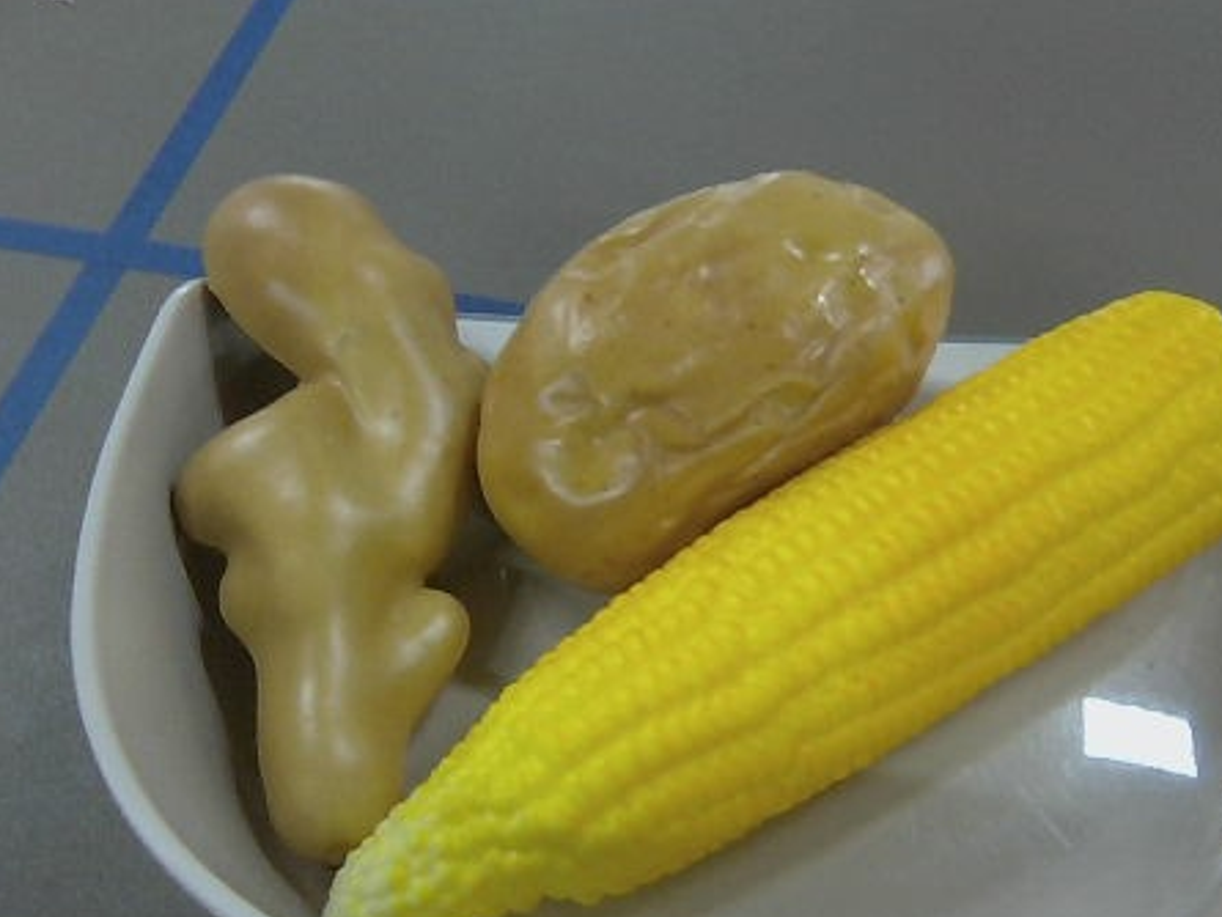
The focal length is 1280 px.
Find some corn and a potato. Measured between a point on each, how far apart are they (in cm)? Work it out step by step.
Corn: at (935, 555), depth ≈ 20.0 cm
Potato: at (751, 322), depth ≈ 21.2 cm
Offset across the image ≈ 4.8 cm
Depth offset = 21.2 − 20.0 = 1.2 cm
Total distance = √(offset across the image² + depth offset²) = √(4.8² + 1.2²) = 4.9 cm
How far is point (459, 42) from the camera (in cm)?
36.7
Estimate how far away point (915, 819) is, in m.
0.218
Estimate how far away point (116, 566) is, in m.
0.193
